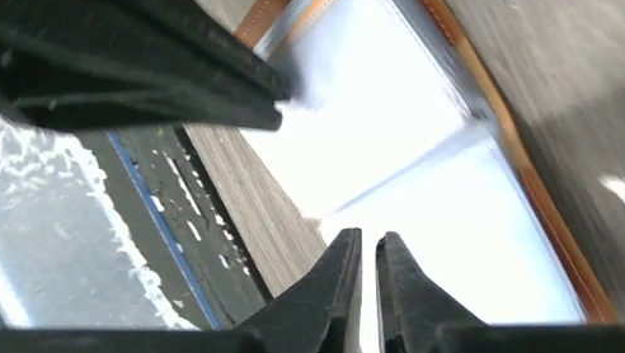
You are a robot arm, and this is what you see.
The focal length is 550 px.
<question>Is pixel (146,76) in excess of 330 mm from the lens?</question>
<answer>No.</answer>
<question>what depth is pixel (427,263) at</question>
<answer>18.3 cm.</answer>
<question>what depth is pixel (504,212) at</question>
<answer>15.7 cm.</answer>
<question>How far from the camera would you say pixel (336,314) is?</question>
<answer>9.0 cm.</answer>
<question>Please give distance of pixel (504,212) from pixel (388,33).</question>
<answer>6.3 cm.</answer>
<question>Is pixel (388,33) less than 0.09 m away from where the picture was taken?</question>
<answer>No.</answer>
